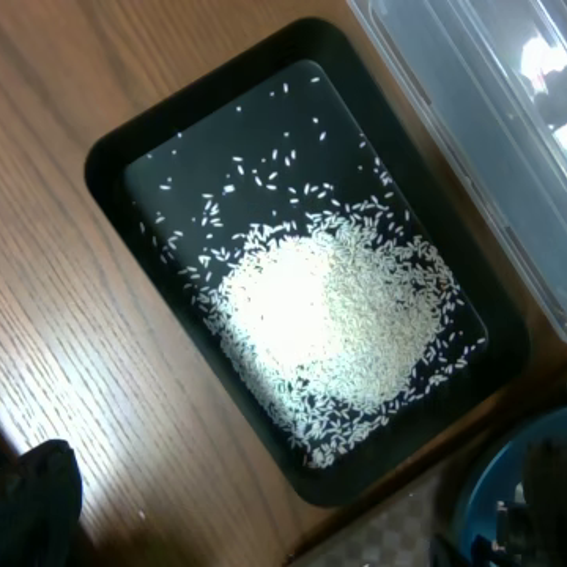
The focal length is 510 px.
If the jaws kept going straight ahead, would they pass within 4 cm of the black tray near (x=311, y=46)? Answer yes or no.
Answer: no
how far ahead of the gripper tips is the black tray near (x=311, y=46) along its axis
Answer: 314 mm
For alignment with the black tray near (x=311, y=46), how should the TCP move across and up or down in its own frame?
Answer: 8 mm to the right and 65 mm up
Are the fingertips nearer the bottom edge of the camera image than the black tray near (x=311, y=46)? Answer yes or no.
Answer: yes
